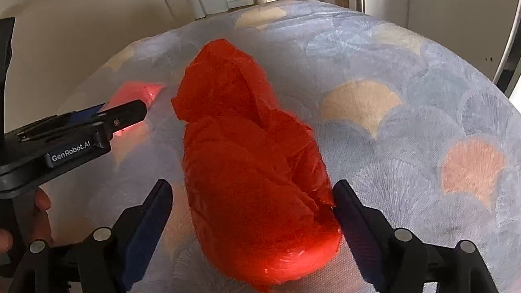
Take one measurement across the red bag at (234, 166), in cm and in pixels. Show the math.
True size: about 6.2 cm
Edge pixels: (184, 178), (318, 147)
Size in pixels = sqrt((318 - 184)^2 + (178 - 147)^2) = 138 px
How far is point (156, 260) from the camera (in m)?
0.132
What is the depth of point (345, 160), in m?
0.140
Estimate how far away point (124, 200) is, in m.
0.166
